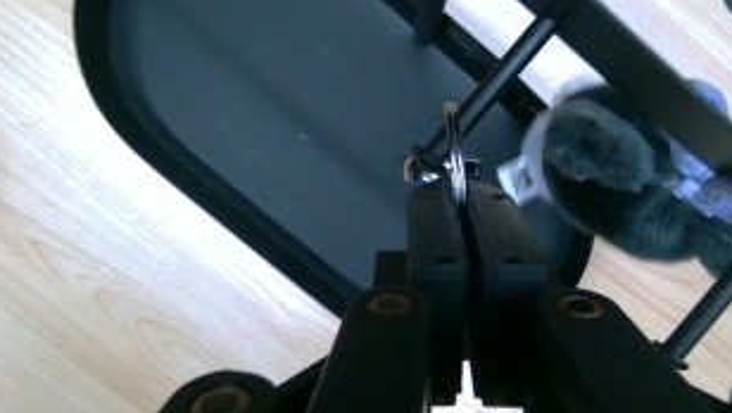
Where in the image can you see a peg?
[493, 74]

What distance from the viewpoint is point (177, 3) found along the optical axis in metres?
0.289

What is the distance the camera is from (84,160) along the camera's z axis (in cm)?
30.9

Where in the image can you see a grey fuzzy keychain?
(623, 191)

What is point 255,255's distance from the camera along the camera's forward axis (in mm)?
307

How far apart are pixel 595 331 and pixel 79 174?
1.031 ft

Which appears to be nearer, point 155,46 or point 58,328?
point 155,46

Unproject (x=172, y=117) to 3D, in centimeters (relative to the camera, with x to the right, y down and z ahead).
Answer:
(-10.7, -5.0, 29.9)

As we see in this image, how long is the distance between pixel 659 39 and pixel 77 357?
1.265 ft

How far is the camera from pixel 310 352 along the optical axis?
0.312 metres

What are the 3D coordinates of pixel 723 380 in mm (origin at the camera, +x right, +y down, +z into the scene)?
(216, 106, 291)

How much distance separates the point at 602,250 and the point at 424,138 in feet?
0.399

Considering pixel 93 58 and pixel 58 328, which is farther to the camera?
pixel 58 328

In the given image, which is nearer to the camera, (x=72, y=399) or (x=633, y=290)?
(x=633, y=290)

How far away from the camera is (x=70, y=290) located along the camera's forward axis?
321mm

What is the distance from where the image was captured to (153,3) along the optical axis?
29.1cm

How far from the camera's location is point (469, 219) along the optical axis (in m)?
0.102

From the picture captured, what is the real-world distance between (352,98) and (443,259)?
217 mm

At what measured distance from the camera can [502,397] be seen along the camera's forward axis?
0.082m

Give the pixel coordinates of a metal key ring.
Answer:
[455, 145]
